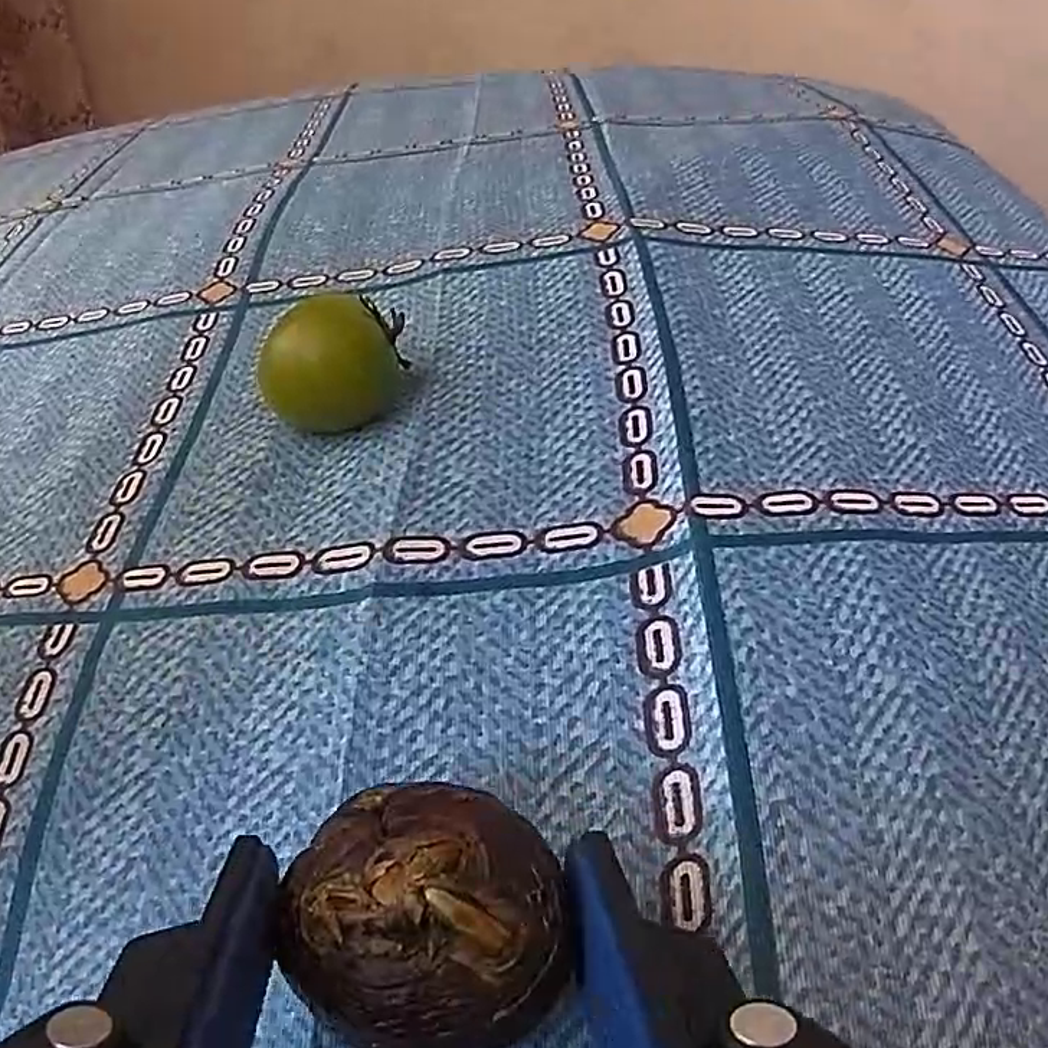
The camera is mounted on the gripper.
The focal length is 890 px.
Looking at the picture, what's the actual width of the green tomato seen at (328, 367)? 3.6 centimeters
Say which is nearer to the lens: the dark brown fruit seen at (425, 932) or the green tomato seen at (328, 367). the dark brown fruit
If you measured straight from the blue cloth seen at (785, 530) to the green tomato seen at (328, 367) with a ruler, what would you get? 11.0 centimeters
